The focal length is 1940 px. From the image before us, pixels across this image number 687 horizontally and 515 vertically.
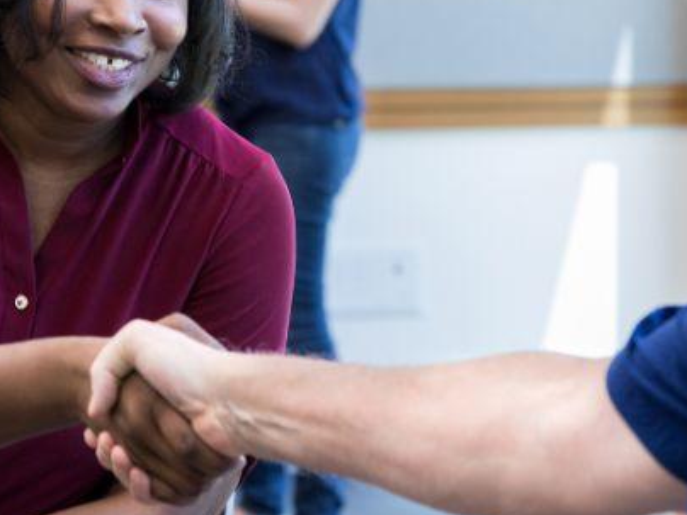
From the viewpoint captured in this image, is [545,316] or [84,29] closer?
[84,29]

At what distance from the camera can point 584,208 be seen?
5316 millimetres

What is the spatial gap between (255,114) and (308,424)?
7.52ft

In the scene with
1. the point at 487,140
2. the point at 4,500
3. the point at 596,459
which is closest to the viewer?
the point at 596,459

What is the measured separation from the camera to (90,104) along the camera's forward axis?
187 centimetres

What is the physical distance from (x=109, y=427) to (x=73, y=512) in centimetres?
18

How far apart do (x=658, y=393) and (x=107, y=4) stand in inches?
29.1

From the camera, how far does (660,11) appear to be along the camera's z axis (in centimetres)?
534

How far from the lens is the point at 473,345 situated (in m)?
5.28

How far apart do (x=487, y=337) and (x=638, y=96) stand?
0.78m

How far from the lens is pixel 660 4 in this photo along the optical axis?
17.5ft

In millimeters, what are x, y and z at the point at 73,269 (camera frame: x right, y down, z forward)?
(-255, 11, 1836)

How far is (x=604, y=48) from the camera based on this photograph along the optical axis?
209 inches

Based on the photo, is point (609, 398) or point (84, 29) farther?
point (84, 29)

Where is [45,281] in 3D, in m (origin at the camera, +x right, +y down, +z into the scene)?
(-0.28, 0.02, 1.83)

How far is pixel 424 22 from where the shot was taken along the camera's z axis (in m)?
5.19

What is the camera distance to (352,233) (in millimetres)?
5137

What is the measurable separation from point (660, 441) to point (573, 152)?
395cm

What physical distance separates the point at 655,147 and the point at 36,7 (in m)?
3.67

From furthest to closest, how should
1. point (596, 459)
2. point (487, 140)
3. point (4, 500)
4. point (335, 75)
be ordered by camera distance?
point (487, 140) > point (335, 75) > point (4, 500) > point (596, 459)

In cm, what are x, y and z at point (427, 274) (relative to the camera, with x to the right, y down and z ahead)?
(23, 5, 521)

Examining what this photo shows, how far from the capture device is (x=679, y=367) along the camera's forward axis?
1390mm

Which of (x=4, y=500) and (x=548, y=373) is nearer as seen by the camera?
(x=548, y=373)
